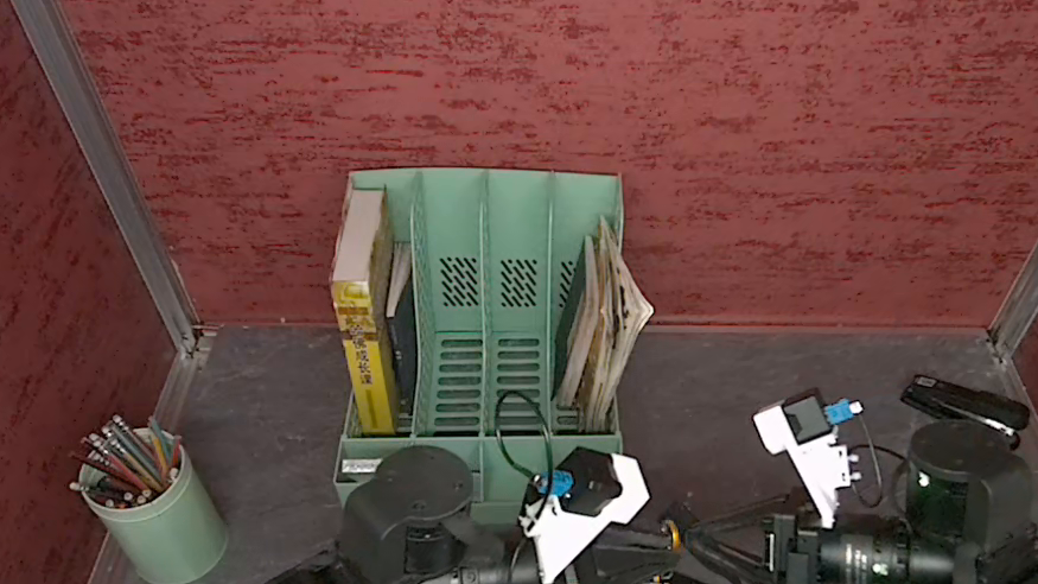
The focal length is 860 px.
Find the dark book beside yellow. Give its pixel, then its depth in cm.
(400, 313), 99.8 cm
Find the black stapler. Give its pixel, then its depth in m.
(998, 420), 1.088 m
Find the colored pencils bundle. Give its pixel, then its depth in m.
(120, 465), 0.910 m
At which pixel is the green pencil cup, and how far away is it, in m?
(151, 503), 0.860 m
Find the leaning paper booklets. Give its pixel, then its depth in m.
(615, 310), 0.953 m
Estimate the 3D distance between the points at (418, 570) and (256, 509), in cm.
60.9
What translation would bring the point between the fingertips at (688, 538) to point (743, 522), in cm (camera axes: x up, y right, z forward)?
1.6, 3.4, -3.2
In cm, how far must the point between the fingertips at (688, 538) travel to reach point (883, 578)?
14.1
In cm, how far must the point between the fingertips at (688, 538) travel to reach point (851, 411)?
15.3
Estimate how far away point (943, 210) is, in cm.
111.3
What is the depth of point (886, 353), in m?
1.219
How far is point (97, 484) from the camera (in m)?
0.910
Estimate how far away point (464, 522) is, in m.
0.473
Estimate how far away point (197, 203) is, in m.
1.109
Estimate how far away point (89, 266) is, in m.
1.023
